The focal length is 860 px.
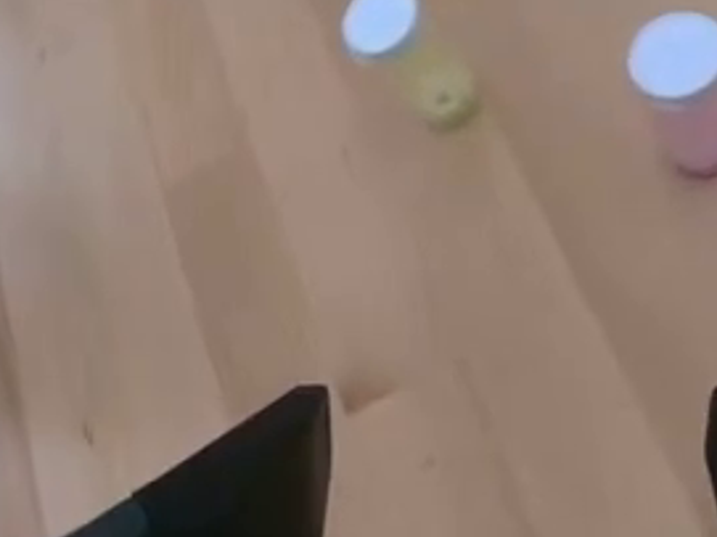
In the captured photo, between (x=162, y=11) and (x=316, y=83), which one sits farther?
(x=162, y=11)

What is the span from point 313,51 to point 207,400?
0.495 feet

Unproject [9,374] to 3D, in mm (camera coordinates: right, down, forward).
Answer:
(-153, 47, 392)

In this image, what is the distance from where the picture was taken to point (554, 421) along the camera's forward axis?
10.67 inches

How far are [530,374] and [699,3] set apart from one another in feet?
0.468

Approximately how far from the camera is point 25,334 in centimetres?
39.5

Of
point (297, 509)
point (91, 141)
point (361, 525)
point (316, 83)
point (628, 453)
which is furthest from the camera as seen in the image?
point (91, 141)

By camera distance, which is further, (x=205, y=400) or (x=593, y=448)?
(x=205, y=400)

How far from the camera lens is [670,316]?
0.263 meters

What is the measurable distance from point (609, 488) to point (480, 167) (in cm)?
12.3

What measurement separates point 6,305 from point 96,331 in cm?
5.9

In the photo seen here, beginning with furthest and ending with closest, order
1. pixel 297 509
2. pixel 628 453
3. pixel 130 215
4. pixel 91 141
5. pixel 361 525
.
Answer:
pixel 91 141 > pixel 130 215 > pixel 361 525 > pixel 628 453 > pixel 297 509

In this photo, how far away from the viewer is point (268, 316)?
0.335 metres

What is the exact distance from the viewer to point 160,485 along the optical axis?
0.258 feet

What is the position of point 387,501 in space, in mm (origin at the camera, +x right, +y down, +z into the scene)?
(11, 79, 290)

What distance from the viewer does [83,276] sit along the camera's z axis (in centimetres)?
38.8

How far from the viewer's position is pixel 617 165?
287mm

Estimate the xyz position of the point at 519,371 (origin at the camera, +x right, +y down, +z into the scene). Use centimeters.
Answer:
(5.4, 3.4, 28.2)

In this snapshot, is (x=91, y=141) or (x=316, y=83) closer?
(x=316, y=83)

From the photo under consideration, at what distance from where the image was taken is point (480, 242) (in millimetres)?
302

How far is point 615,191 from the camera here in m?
0.285

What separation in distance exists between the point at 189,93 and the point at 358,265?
0.128 m

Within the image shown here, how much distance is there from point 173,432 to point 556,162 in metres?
0.179
